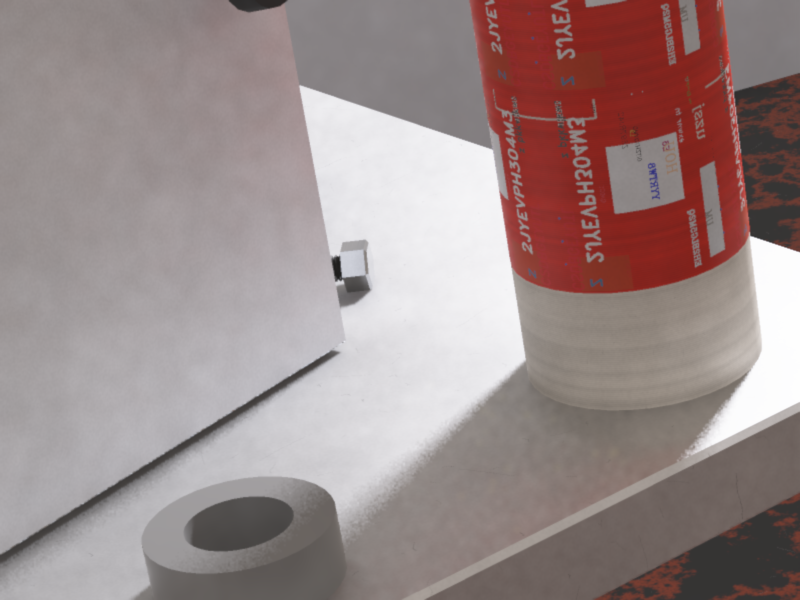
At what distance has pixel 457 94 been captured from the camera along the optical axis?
3.660 m

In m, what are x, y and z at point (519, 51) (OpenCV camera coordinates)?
(0.035, -0.074, 0.843)

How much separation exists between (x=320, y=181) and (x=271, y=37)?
0.202 m

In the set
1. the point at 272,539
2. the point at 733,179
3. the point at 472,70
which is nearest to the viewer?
the point at 272,539

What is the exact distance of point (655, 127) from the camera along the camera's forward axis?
0.844 metres

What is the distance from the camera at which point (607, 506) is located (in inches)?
32.66

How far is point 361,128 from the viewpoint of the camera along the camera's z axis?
115.2 cm

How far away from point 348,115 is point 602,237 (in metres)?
0.327

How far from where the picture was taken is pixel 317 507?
0.813 meters

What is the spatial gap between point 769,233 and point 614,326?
2.506m

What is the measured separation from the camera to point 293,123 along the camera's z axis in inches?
36.22

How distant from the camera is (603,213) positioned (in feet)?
2.803

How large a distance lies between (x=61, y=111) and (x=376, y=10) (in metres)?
2.757

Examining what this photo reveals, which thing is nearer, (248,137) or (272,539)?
(272,539)

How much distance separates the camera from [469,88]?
366.4 centimetres

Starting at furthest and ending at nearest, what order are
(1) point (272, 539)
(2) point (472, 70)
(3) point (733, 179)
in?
(2) point (472, 70)
(3) point (733, 179)
(1) point (272, 539)

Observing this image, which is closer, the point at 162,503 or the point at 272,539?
the point at 272,539

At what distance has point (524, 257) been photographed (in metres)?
0.880

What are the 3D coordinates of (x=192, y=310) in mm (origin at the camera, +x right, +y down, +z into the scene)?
(-66, 3, 898)

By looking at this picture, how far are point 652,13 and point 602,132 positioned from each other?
39 millimetres

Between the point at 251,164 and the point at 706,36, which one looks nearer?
the point at 706,36

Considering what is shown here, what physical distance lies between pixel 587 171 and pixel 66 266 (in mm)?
159

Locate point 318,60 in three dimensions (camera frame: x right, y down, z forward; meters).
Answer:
(-0.103, -0.301, 3.578)
